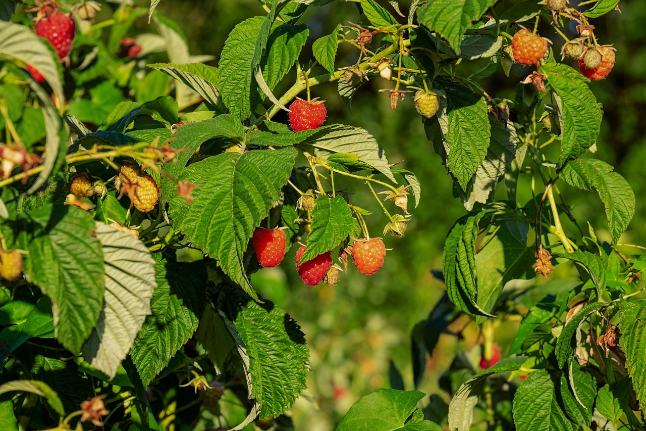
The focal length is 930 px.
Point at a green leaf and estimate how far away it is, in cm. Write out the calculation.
Pixel: (121, 298)
Endpoints: (108, 376), (129, 235)
Size in pixels = sqrt((129 - 108)^2 + (376 - 235)^2) = 143 px
True size: about 6.6 cm
Depth = focal length * true size / size in pixels = 930 * 6.6 / 143 = 42.9 cm
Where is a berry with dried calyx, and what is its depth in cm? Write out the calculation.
Pixel: (269, 246)
Endpoints: (267, 229), (272, 267)
Size in pixels = sqrt((272 - 267)^2 + (267 - 229)^2) = 38 px
True size: about 2.1 cm
Depth = focal length * true size / size in pixels = 930 * 2.1 / 38 = 51.4 cm
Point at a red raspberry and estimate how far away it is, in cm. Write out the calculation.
Pixel: (57, 32)
Endpoints: (48, 16), (69, 52)
Size in pixels = sqrt((69 - 48)^2 + (52 - 16)^2) = 42 px
True size: about 2.1 cm
Depth = focal length * true size / size in pixels = 930 * 2.1 / 42 = 46.5 cm
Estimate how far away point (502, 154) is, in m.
0.559
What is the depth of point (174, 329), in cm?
49.8
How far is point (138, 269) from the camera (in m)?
0.431
